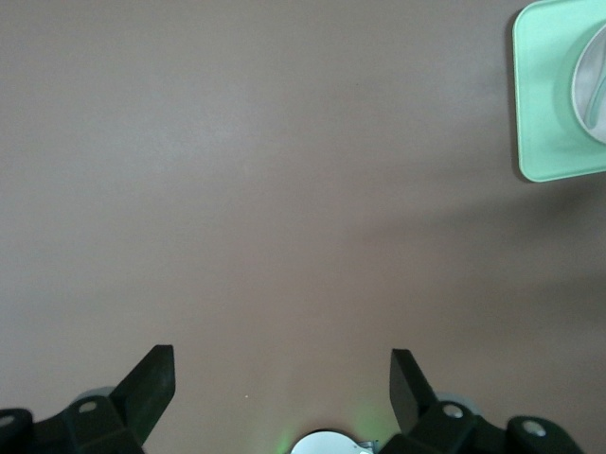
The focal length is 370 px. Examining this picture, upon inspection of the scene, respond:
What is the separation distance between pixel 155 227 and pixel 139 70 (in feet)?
0.83

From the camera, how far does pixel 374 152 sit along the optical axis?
598 millimetres

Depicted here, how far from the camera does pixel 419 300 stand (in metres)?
0.65

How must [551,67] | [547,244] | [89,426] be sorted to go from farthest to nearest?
[547,244] > [551,67] > [89,426]

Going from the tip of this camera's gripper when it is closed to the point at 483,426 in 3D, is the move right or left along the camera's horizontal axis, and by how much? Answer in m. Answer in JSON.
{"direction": "right", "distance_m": 0.062}

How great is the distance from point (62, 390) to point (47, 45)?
2.036 feet

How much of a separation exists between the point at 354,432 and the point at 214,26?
76.7 cm

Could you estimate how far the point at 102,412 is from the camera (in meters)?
0.11

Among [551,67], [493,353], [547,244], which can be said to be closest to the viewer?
[551,67]

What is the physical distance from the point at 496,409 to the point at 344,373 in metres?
0.30

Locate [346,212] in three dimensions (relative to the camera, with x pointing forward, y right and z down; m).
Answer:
(0.621, 0.068, -0.032)

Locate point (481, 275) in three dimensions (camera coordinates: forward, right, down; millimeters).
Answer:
(640, 307, 78)

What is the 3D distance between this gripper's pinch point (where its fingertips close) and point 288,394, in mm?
594

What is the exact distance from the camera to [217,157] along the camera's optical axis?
1.983 ft

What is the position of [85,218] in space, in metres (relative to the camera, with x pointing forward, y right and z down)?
(0.631, -0.382, -0.023)

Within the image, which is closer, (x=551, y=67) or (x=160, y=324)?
(x=551, y=67)

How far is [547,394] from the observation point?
69.1 centimetres

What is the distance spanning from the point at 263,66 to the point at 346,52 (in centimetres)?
13.0

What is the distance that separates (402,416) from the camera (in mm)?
131

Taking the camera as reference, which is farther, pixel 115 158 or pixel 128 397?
pixel 115 158

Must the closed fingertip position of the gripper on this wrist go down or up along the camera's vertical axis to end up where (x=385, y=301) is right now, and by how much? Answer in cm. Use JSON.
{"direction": "down", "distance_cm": 6.3}

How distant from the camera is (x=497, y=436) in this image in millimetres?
102

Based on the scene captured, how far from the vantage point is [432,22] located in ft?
1.82

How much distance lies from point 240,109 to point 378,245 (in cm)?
32.2

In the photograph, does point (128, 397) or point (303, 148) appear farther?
point (303, 148)

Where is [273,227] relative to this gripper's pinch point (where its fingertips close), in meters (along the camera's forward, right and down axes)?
(0.465, -0.046, -0.068)

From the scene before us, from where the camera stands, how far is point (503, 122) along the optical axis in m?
0.58
